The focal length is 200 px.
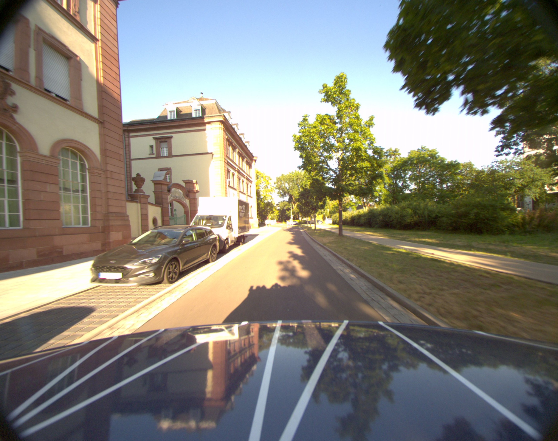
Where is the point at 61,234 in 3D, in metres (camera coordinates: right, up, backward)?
(-8.99, -0.47, -8.07)

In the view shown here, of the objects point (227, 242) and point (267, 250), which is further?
point (267, 250)

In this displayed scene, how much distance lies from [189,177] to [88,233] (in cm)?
1860

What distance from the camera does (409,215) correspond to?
15.2 meters

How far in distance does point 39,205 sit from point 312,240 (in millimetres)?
15045

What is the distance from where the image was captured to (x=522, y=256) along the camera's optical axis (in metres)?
6.55

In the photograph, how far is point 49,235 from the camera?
7.70 meters

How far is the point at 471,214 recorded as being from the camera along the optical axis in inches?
406

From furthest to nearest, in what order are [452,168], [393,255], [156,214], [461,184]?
[461,184], [452,168], [156,214], [393,255]

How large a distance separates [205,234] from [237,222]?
12.6ft

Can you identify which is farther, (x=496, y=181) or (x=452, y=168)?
(x=452, y=168)

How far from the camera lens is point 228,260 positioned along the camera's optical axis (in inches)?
362

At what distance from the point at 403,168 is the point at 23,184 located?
2667 inches

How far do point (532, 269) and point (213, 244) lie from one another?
9862mm

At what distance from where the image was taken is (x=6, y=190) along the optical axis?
684 cm

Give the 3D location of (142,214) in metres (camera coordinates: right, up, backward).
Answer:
(-8.87, 0.54, -12.60)

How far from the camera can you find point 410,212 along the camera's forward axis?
15603 millimetres

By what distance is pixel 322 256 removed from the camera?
9.00 m

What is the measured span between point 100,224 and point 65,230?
1286mm

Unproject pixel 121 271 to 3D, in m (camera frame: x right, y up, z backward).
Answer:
(-3.51, -1.08, -4.33)

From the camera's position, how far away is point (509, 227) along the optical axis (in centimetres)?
948

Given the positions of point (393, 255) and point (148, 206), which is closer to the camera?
point (393, 255)

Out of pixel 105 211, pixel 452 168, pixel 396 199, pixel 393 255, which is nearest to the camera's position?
pixel 393 255
